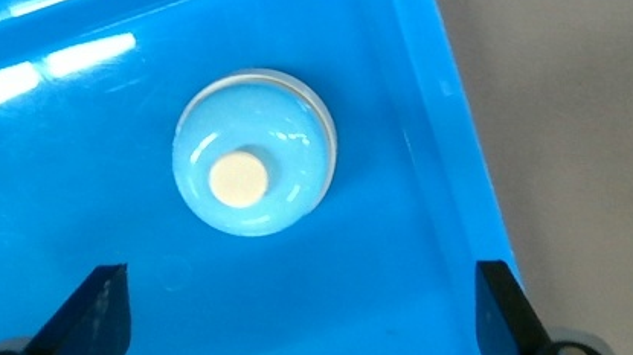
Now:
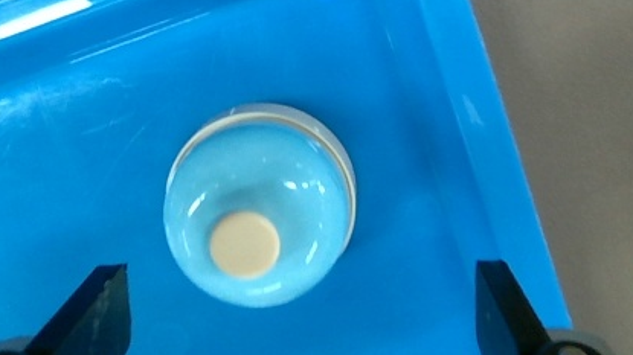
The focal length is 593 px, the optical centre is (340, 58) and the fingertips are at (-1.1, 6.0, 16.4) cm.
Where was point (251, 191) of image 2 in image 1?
[246, 138]
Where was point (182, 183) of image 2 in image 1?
[188, 133]
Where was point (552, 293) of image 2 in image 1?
[501, 242]
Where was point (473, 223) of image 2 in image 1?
[435, 178]
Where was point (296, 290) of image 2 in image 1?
[283, 222]
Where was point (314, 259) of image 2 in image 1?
[298, 196]
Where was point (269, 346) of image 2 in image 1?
[260, 278]
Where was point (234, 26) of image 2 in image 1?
[234, 3]
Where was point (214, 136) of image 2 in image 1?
[216, 93]
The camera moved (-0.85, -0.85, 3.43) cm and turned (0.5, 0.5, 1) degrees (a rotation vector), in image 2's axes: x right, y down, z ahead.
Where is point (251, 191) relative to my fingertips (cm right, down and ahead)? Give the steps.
Same point in image 1: (246, 138)
Lens distortion: small
With the camera's turn undone = (246, 138) rotated by (-0.5, -0.5, -1) degrees = (242, 145)
Disparity in y = 145 - 191 = -46 px
Pixels from centre = 145 - 58 = 87 px
Depth = (focal length × move down - pixels from centre × move ahead) / disparity = (593 × (-0.85) - 87 × 3.43) / (-46) = (-504.05 - 298.41) / (-46) = -802.46 / (-46) = 17.4 cm
Right of the camera = (x - centre x) × depth / focal length = (251 - 340) × 17.4 / 593 = -2.6 cm
Down from the camera = (y - centre y) × depth / focal length = (191 - 58) × 17.4 / 593 = 3.9 cm
From the fingertips = (right, down, depth) - fingertips = (-2.6, 3.9, 17.4) - (-1.1, 6.0, 16.4) = (-1.5, -2.1, 1.0) cm
If I closed now, would that point be between the fingertips? no
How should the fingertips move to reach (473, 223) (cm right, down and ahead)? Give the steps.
Same point in image 1: (435, 178)
Lens distortion: small
With the camera's turn undone = (435, 178) rotated by (-0.5, -0.5, -1) degrees = (432, 182)
Disparity in x = 432 - 473 = -41 px
Pixels from centre = 432 - 340 = 92 px
Depth = (focal length × move right - pixels from centre × move ahead) / disparity = (593 × (-0.85) - 92 × 3.43) / (-41) = (-504.05 - 315.56) / (-41) = -819.61 / (-41) = 20.0 cm
Right of the camera = (x - centre x) × depth / focal length = (473 - 340) × 20.0 / 593 = 4.5 cm
Down from the camera = (y - centre y) × depth / focal length = (223 - 58) × 20.0 / 593 = 5.6 cm
From the fingertips = (right, down, depth) - fingertips = (4.5, 5.6, 20.0) - (-1.1, 6.0, 16.4) = (5.6, -0.4, 3.6) cm
If I closed now, would that point be between the fingertips? no
